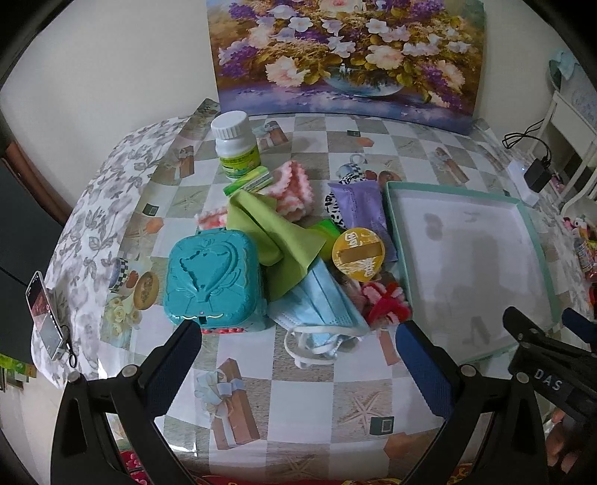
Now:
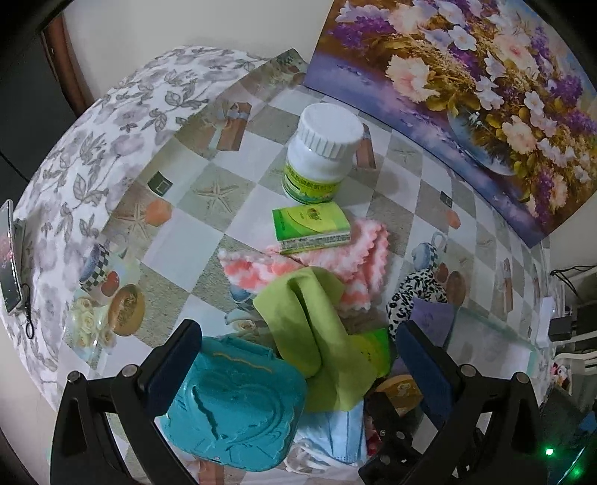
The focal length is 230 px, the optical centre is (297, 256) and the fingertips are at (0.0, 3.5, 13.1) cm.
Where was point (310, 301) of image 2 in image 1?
[249, 207]
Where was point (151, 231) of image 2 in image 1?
[153, 237]
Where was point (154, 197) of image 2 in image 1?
[149, 218]
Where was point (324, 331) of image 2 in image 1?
[269, 223]
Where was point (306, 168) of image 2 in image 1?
[227, 151]
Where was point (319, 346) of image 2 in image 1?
[270, 235]
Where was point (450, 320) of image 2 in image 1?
[378, 189]
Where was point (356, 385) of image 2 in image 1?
[307, 248]
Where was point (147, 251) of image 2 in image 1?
[153, 248]
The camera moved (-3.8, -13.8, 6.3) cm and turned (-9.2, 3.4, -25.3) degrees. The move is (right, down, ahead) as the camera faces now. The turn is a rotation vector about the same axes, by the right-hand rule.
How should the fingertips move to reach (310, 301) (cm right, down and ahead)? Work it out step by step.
In image 1: (249, 207)
Lens distortion: small
With the camera's turn undone = (249, 207) rotated by (9.2, -3.4, 25.3) degrees = (268, 147)
Disparity in y = 147 - 301 = -154 px
Pixels from centre = 147 - 256 = -109 px
Depth = (focal length * move down - pixels from centre * move ahead) / disparity = (230 * (-13.8) - (-109) * 6.3) / (-154) = (-3174 - (-686.7)) / (-154) = -2487.3 / (-154) = 16.2 cm
Right of the camera = (x - centre x) * depth / focal length = (310 - 297) * 16.2 / 230 = 0.9 cm
Down from the camera = (y - centre y) * depth / focal length = (301 - 256) * 16.2 / 230 = 3.2 cm
From the fingertips = (right, down, depth) - fingertips = (0.9, 3.2, 16.2) - (0.0, 3.5, 13.1) = (0.9, -0.3, 3.1) cm
Would closing now pinch that exact spot? no
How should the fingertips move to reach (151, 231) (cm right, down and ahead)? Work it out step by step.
In image 1: (153, 237)
Lens distortion: too large to triangulate
Depth ~ 19.8 cm
Right of the camera ~ -14.8 cm
Down from the camera ~ -2.6 cm
From the fingertips = (right, down, depth) - fingertips = (-14.8, -2.6, 19.8) - (0.0, 3.5, 13.1) = (-14.8, -6.1, 6.7) cm
Would closing now pinch that exact spot? no
